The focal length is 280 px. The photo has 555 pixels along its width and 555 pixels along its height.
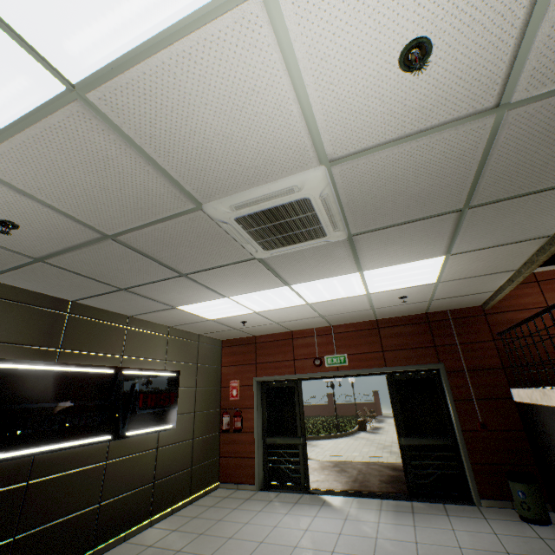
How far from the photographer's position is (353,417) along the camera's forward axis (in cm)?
2402

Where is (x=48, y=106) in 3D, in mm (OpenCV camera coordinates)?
(-1158, -868, 1406)

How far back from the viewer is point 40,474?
3.33 metres

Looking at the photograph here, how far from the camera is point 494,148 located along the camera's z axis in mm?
1802

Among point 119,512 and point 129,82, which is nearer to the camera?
point 129,82

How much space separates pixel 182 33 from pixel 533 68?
1.65 meters

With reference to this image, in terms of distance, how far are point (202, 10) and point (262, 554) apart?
5222 mm

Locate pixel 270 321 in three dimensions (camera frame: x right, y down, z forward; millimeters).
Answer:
(-136, 917, 5809)

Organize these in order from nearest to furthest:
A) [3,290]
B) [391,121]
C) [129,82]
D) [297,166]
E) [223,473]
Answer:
[129,82] < [391,121] < [297,166] < [3,290] < [223,473]

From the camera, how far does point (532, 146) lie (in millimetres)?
1798

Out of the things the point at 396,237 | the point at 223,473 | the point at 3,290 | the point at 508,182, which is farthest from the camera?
the point at 223,473

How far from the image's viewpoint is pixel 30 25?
1095 mm

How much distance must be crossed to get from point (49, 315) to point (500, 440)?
7.34 meters

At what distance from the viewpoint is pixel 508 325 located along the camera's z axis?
5.26 m

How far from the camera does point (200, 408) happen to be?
6199 mm

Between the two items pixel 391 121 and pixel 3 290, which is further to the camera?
pixel 3 290

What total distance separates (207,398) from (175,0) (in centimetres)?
679

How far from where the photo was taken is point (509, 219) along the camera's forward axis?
2613 millimetres

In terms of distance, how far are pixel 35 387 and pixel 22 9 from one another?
3.89 metres

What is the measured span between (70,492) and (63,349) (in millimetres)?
1824

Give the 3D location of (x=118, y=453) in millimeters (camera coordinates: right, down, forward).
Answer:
(-2444, 2710, 4262)

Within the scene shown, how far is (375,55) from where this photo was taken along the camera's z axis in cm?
126
